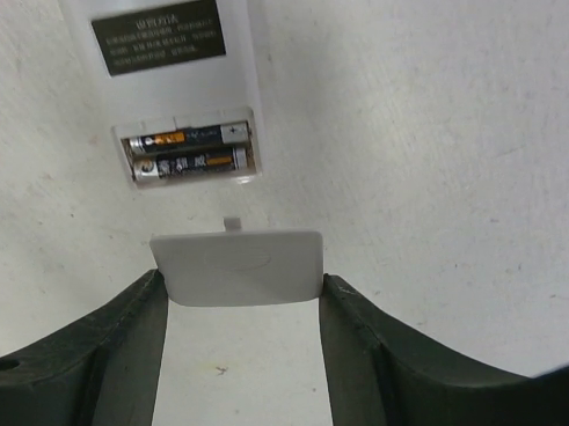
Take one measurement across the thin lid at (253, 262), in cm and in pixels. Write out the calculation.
Physical span ≈ 5.1 cm
Endpoints: (157, 262), (322, 262)
Span in the image = 322 - 157 = 165 px
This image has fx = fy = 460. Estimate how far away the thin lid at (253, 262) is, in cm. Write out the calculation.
Depth = focal length · physical span / span in the image = 460 · 5.1 / 165 = 14.2 cm
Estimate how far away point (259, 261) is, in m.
0.139
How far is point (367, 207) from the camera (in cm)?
19.8
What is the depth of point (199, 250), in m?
0.136
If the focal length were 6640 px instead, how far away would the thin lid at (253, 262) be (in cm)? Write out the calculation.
Depth = focal length · physical span / span in the image = 6640 · 5.1 / 165 = 205.2 cm
